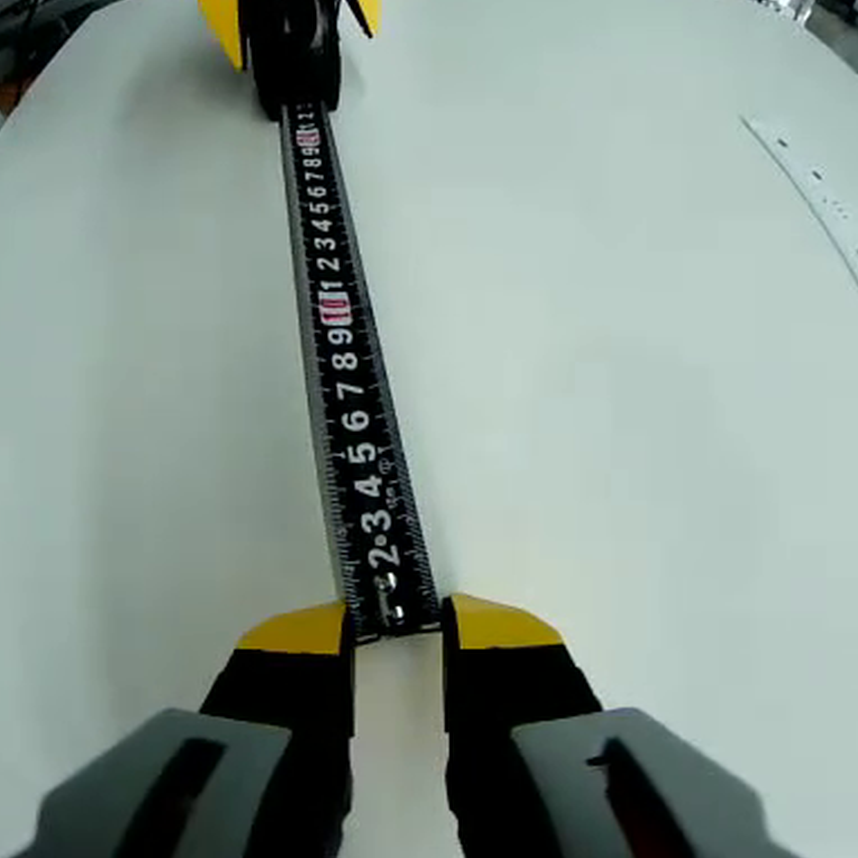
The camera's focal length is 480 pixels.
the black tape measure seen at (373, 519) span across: 2.3 cm.
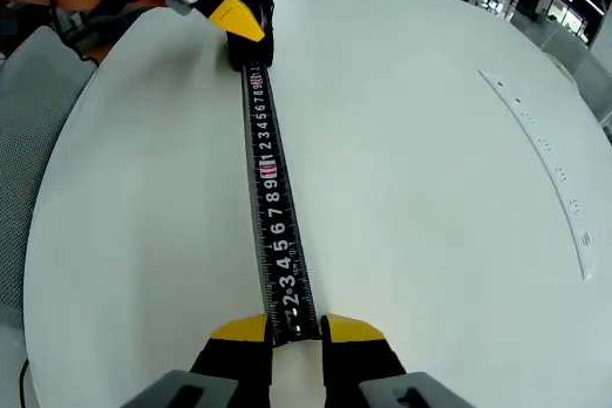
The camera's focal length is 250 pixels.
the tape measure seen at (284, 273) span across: 2.3 cm.
